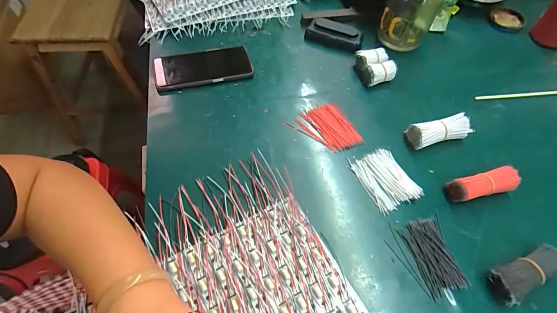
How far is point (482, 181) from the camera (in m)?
0.415
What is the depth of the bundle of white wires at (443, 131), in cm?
47.3
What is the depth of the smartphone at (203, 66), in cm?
53.8
